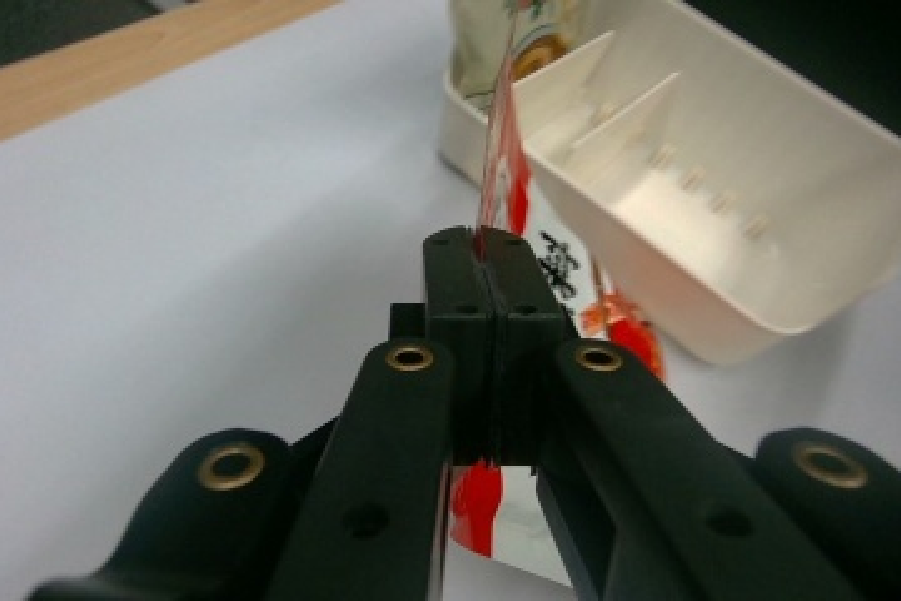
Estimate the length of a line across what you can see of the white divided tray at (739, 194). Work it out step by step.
Physical size ≈ 19.3 cm
Edge pixels: (529, 78), (866, 289)
Size in pixels = √((866 - 529)² + (289 - 78)²) = 398 px
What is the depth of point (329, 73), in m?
0.355
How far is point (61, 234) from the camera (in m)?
0.248
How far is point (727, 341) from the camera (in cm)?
26.8
